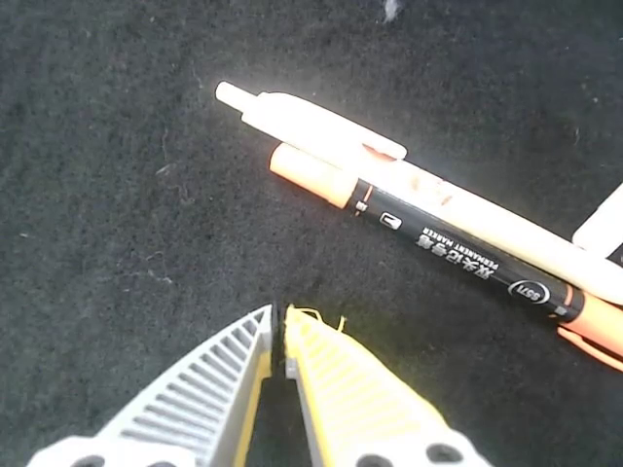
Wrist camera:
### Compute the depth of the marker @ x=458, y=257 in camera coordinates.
About 0.140 meters.

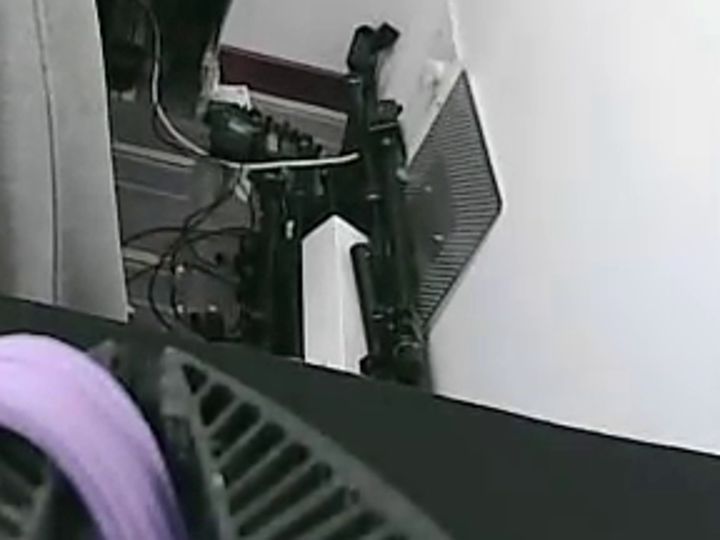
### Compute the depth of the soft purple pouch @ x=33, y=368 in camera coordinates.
About 0.115 meters.

